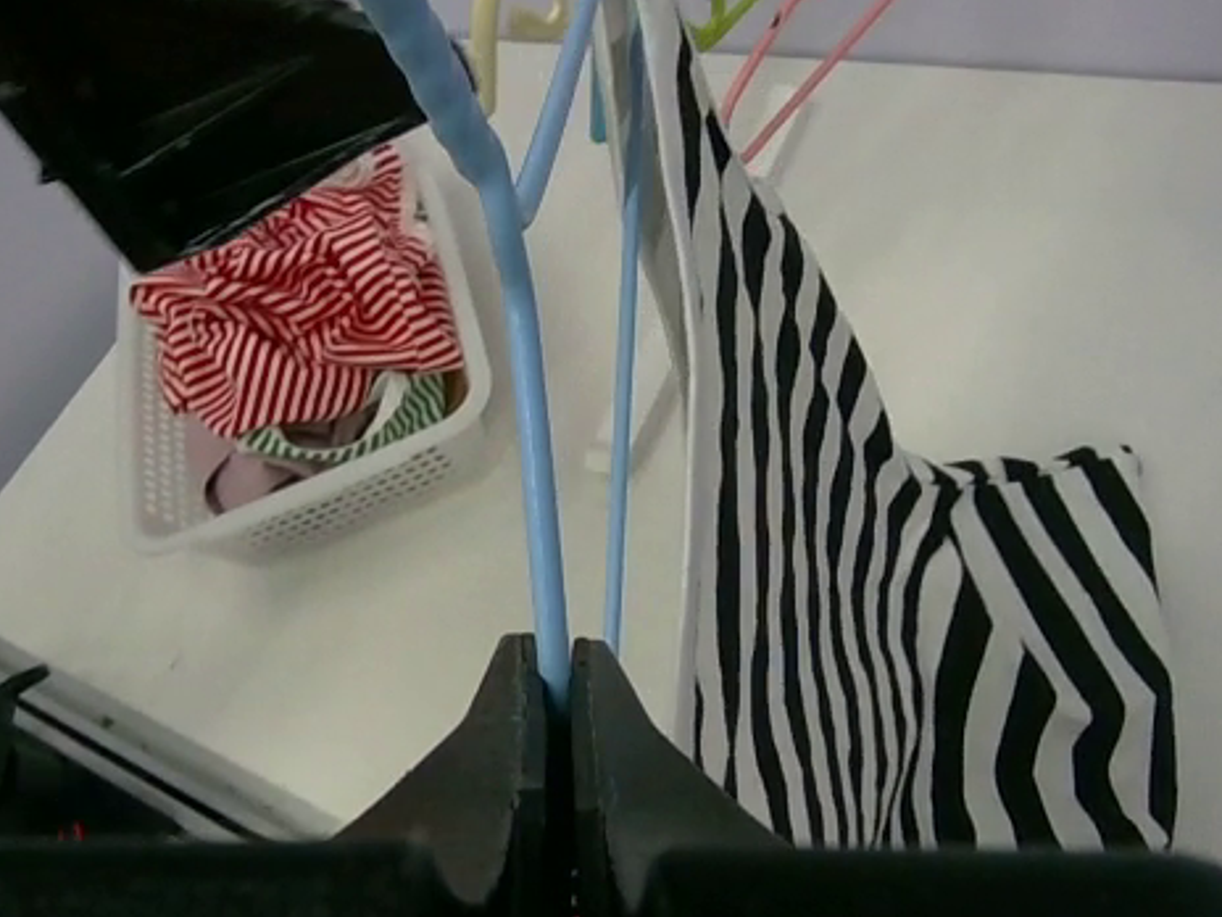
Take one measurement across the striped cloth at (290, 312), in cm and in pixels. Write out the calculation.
Actual size: about 20.5 cm
Edge pixels: (160, 367), (432, 252)
Size in the image = sqrt((432 - 160)^2 + (367 - 252)^2) = 295 px
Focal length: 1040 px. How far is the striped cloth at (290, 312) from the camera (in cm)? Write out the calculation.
Depth = focal length * actual size / size in the image = 1040 * 20.5 / 295 = 72.3 cm
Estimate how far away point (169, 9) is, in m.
0.201
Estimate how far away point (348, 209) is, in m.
0.714
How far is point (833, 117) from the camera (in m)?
0.812
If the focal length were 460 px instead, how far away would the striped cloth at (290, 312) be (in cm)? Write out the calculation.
Depth = focal length * actual size / size in the image = 460 * 20.5 / 295 = 32.0 cm
